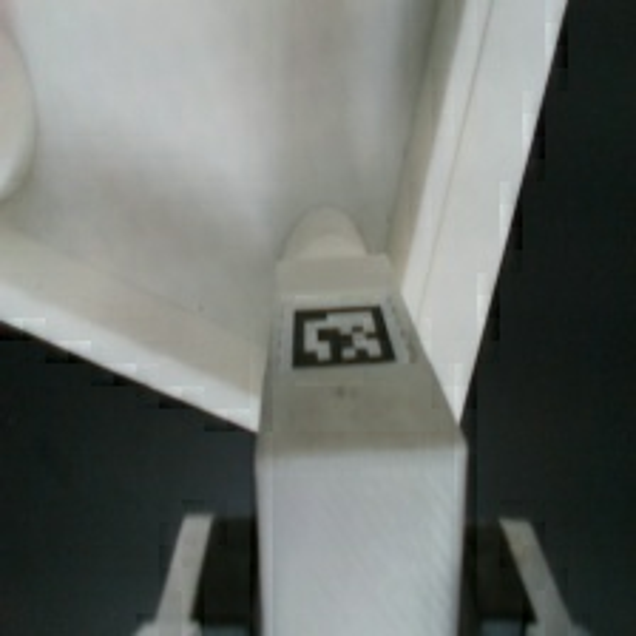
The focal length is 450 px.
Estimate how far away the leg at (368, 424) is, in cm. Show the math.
Physical size ≈ 3.2 cm
Opposite edges: (262, 424), (458, 424)
Size in the image = 458 - 262 = 196 px
Depth = focal length · physical size / size in the image = 450 · 3.2 / 196 = 7.3 cm
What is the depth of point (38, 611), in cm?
18.2
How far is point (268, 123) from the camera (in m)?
0.15
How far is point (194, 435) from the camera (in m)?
0.17
